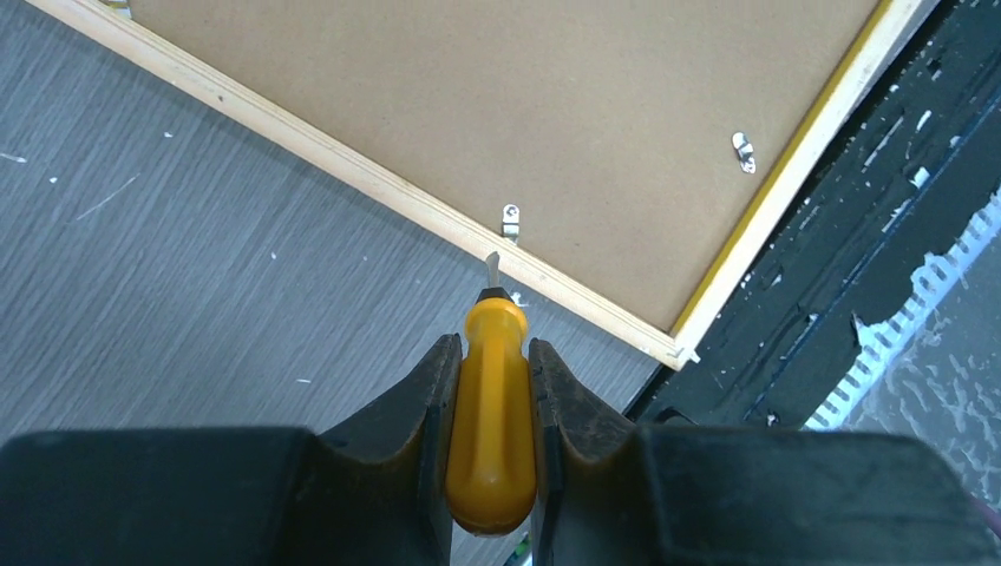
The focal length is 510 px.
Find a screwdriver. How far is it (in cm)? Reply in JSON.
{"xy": [491, 451], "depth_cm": 10.0}
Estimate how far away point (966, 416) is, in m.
0.36
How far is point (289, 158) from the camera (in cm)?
24.4
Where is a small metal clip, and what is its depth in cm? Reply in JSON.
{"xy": [741, 146], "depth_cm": 28.0}
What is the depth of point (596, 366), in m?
0.30
